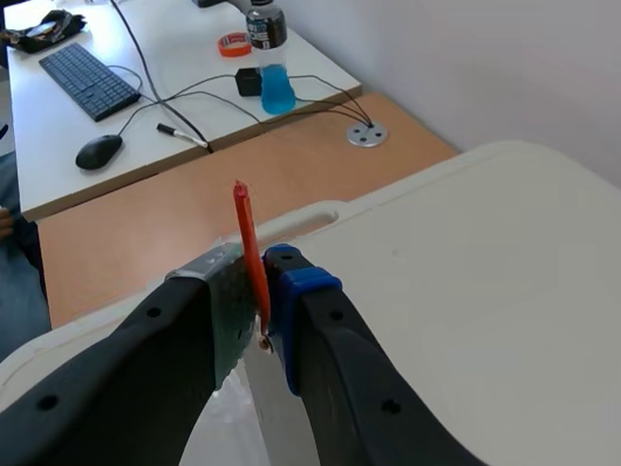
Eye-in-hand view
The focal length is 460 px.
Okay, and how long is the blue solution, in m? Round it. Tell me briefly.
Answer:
That's around 0.09 m.
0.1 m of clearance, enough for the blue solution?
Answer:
yes
